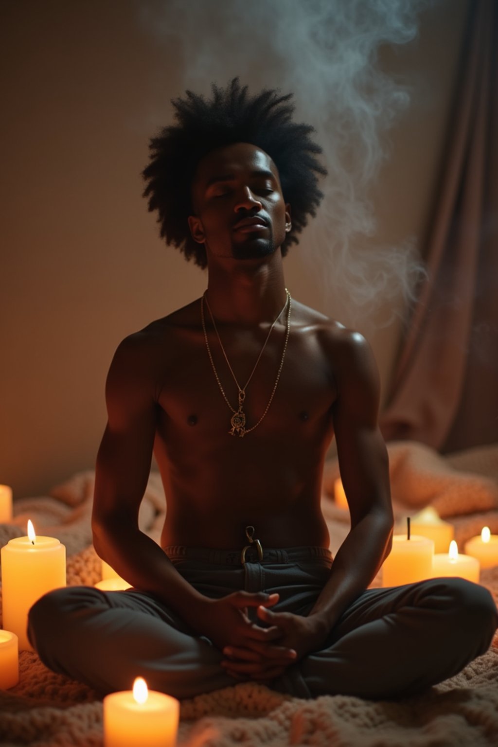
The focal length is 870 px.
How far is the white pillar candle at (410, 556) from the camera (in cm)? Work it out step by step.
Edges: (407, 517), (407, 584)
True size ~ 18.5 cm
Apparent size = 584 - 517 = 67 px
Distance = focal length * true size / apparent size = 870 * 18.5 / 67 = 240.2 cm
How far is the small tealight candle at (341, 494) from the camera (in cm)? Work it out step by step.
Edges: (337, 478), (346, 510)
True size ~ 13.1 cm
Apparent size = sqrt((346 - 337)**2 + (510 - 478)**2) = 33 px
Distance = focal length * true size / apparent size = 870 * 13.1 / 33 = 345.4 cm
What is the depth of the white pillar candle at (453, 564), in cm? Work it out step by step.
Edges: (432, 563), (479, 563)
True size ~ 13.5 cm
Apparent size = 479 - 432 = 47 px
Distance = focal length * true size / apparent size = 870 * 13.5 / 47 = 249.9 cm
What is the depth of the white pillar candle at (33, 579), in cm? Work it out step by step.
Edges: (28, 523), (28, 649)
True size ~ 31.3 cm
Apparent size = 649 - 523 = 126 px
Distance = focal length * true size / apparent size = 870 * 31.3 / 126 = 216.1 cm
